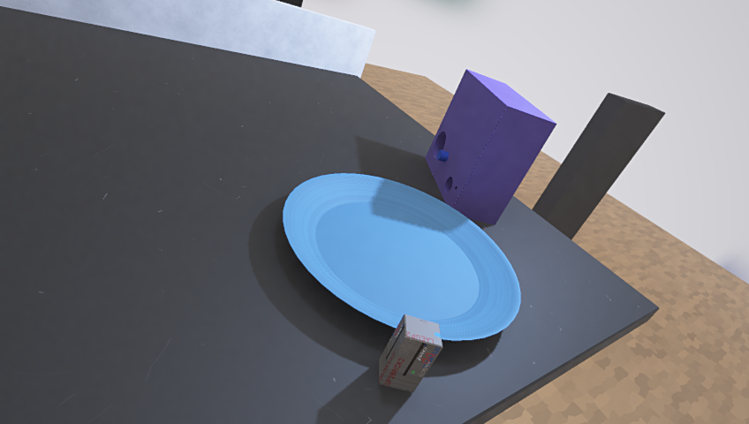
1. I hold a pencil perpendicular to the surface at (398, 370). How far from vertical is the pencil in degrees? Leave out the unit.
90
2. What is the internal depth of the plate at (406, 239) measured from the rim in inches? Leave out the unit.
0.7
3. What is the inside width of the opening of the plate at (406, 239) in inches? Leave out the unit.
10.1
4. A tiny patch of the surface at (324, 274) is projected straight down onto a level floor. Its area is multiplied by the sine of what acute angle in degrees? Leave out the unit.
63
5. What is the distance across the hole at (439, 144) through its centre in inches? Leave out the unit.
1.8
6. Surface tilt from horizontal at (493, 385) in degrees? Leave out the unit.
0
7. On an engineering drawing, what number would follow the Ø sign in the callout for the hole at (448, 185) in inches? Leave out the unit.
1.0
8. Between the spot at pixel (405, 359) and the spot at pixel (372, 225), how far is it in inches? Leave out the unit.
7.9
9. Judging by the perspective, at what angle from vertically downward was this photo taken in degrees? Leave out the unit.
61
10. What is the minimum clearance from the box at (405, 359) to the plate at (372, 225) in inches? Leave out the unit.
0.5
